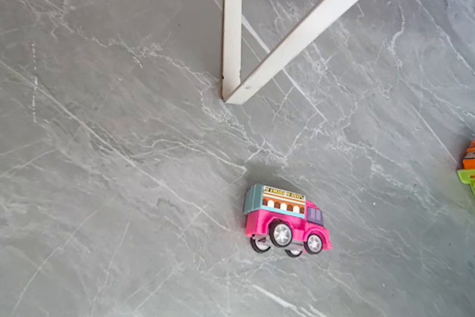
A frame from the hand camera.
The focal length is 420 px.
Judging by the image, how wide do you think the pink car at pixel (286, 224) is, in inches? 1.2 inches.
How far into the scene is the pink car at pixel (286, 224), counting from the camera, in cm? 23.6 centimetres.
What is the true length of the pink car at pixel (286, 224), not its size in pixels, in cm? 4.6 centimetres.
